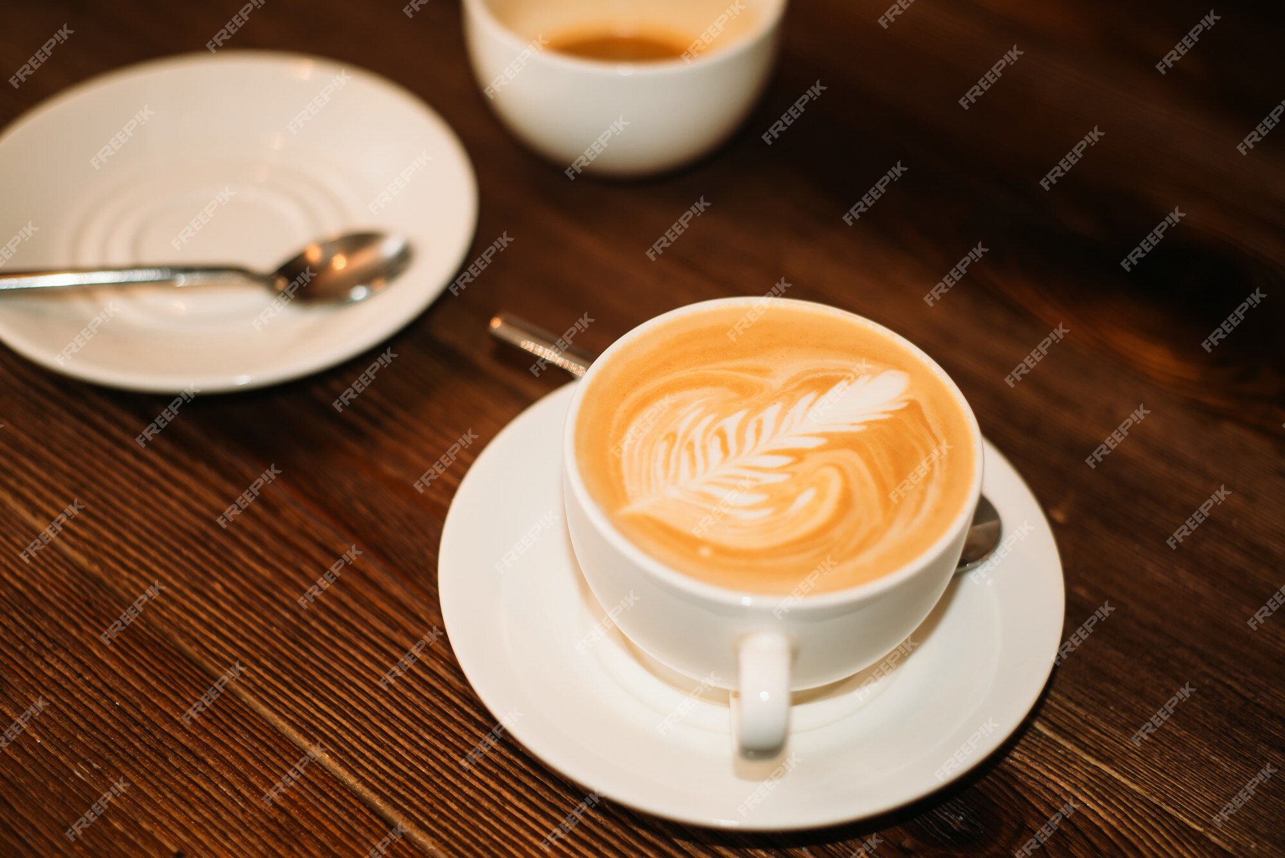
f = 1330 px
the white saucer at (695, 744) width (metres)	0.14
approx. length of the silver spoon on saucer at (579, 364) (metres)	0.16
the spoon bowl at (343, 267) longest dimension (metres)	0.05
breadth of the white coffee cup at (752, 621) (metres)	0.10
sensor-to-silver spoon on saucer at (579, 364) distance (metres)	0.38
